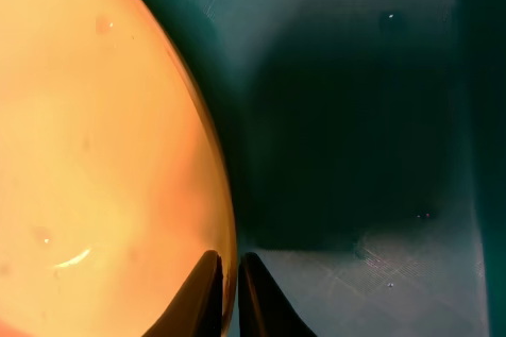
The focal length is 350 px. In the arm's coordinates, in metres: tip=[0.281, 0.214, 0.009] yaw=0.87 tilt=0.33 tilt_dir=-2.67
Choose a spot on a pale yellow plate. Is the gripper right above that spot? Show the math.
Pale yellow plate: pixel (51, 250)
Where the gripper would land: (236, 253)
Offset right in the image ≈ -0.071 m
Offset up in the image ≈ -0.015 m
Image right, in the arm's axes = (cos(yaw), sin(yaw)) = (cos(0.87), sin(0.87)) = (0.645, 0.764)
Image up, in the arm's axes = (-sin(yaw), cos(yaw)) = (-0.764, 0.645)
Move = offset right * image right + offset up * image up = -0.071 * (0.645, 0.764) + (-0.015) * (-0.764, 0.645) = (-0.034, -0.064) m
New position = tip + move = (0.281, 0.214) + (-0.034, -0.064) = (0.247, 0.150) m
Distance to move = sqrt((-0.034)^2 + (-0.064)^2) = 0.072 m
Lined up (within 0.02 m)? 0.072 >= 0.02, so no
